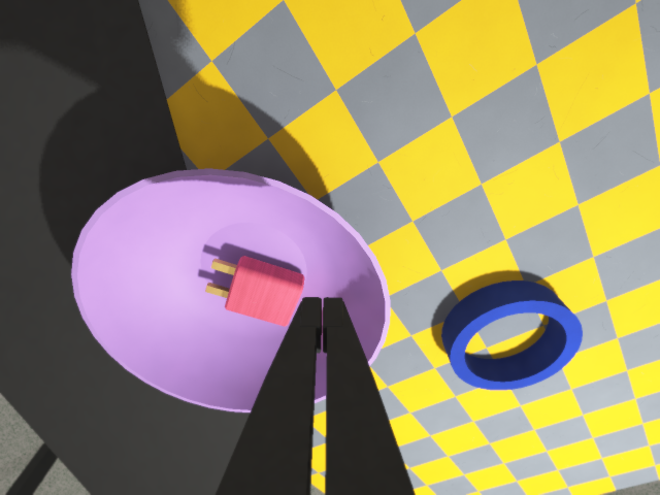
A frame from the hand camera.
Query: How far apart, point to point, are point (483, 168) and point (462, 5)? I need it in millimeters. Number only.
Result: 89
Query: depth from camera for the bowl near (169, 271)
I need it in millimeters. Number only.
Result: 234
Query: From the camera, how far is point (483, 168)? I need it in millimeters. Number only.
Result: 208
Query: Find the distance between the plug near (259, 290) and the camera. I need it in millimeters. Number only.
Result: 226
